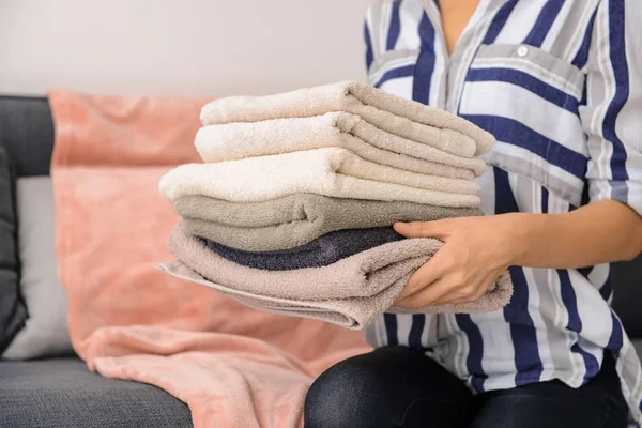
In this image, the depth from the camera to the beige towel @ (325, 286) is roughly 4.0 feet.
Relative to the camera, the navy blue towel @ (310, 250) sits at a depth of 4.1 feet.
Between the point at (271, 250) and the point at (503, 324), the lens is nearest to the point at (271, 250).
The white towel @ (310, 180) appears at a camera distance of 4.0 feet.
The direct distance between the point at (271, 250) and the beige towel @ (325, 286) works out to 0.3 feet.
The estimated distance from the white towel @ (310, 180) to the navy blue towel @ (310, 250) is 0.3 feet.
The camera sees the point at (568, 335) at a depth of 4.8 feet.
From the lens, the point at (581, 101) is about 4.9 feet away.
